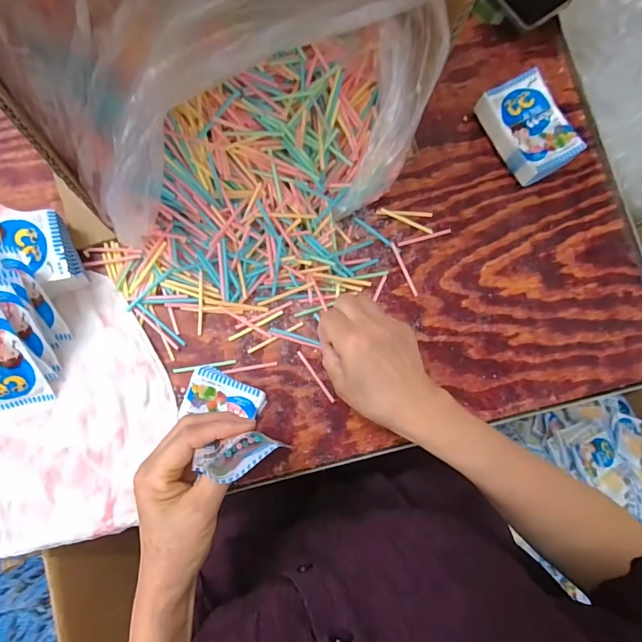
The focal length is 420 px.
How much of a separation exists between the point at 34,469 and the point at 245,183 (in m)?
0.342

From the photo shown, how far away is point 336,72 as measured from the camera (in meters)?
0.416

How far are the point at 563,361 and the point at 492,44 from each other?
0.372 m

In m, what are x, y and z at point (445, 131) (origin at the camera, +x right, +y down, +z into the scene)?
(0.135, -0.208, 0.498)

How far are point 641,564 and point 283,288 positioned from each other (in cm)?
36.4

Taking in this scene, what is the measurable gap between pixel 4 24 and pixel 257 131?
201mm

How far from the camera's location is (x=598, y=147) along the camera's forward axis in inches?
20.54

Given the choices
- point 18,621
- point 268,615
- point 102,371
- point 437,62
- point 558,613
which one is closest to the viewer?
point 558,613

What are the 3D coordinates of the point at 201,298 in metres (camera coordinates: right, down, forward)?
(-0.121, -0.022, 0.413)

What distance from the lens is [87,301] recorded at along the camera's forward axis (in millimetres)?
402

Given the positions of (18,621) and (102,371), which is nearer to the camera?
(102,371)

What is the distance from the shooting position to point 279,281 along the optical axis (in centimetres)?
43.2

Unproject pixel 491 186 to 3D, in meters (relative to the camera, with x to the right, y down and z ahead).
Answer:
(0.187, -0.147, 0.496)

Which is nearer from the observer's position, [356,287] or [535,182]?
[356,287]

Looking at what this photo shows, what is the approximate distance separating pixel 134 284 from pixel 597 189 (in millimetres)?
516

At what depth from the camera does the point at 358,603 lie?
0.251 m

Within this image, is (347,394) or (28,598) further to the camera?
(28,598)

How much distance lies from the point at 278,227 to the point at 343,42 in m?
0.174

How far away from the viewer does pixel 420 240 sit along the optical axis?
46.7 cm

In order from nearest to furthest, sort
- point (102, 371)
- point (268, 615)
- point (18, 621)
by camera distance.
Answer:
point (268, 615)
point (102, 371)
point (18, 621)

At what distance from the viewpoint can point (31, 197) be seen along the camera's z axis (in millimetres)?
424

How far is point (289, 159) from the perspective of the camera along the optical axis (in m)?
0.431

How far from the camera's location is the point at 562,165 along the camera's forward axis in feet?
1.642
